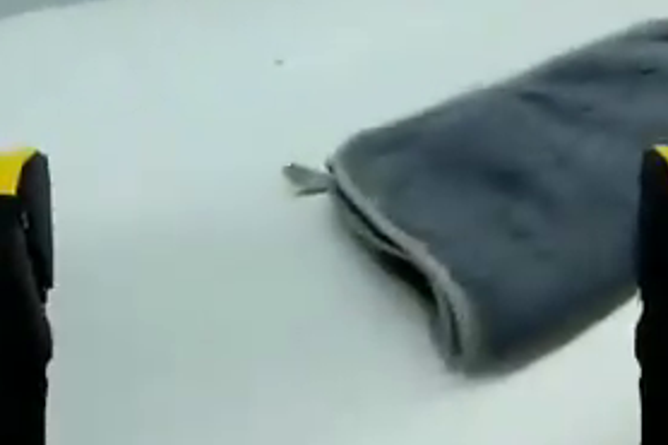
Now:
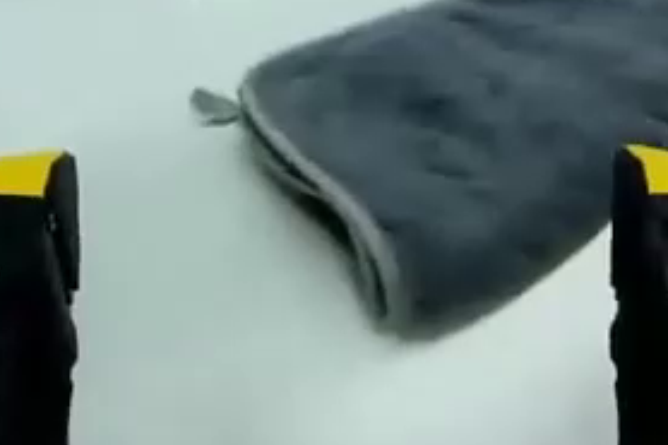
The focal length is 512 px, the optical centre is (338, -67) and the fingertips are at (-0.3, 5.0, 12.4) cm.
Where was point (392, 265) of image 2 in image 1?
[467, 314]
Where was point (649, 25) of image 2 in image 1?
out of view
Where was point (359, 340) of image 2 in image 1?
[435, 379]
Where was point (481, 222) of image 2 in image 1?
[547, 278]
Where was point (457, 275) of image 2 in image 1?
[524, 321]
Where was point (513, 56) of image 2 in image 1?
[577, 131]
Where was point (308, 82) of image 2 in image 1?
[394, 158]
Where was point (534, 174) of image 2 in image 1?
[595, 236]
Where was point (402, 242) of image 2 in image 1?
[476, 295]
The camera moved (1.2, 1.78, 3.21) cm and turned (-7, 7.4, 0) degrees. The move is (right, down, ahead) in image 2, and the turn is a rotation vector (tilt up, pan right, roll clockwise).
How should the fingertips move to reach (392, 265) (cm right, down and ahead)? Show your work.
Match in image 1: (467, 314)
Lens distortion: too large to triangulate
Estimated depth ≈ 14.0 cm
Right of the camera ≈ 1.8 cm
Down from the camera ≈ 10.7 cm
From the fingertips = (right, down, depth) − fingertips = (1.8, 10.7, 14.0) − (-0.3, 5.0, 12.4) = (2.1, 5.7, 1.6) cm
Is that point where the fingertips would close? no
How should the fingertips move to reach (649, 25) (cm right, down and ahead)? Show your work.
Match in image 1: out of view, so can't triangulate
Estimated depth ≈ 26.6 cm
Right of the camera ≈ 18.9 cm
Down from the camera ≈ 5.5 cm
From the fingertips = (right, down, depth) − fingertips = (18.9, 5.5, 26.6) − (-0.3, 5.0, 12.4) = (19.2, 0.5, 14.2) cm
Is that point where the fingertips would close? no
